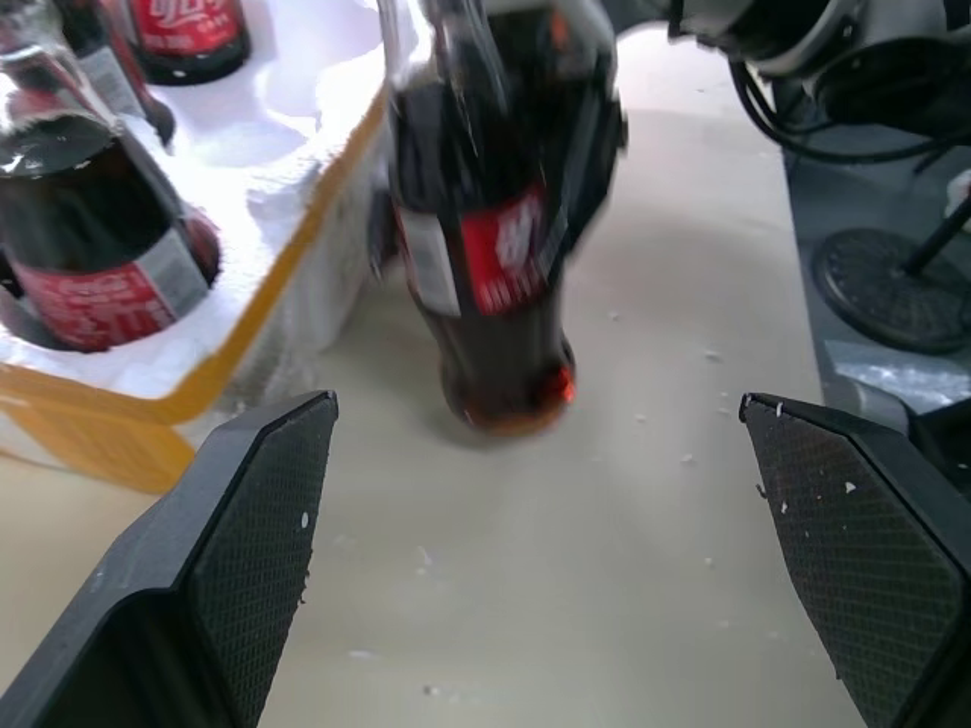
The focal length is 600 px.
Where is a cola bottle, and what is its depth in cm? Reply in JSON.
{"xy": [466, 175], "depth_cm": 15.7}
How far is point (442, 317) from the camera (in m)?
0.192
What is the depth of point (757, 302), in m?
0.331
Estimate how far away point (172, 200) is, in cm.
17.4
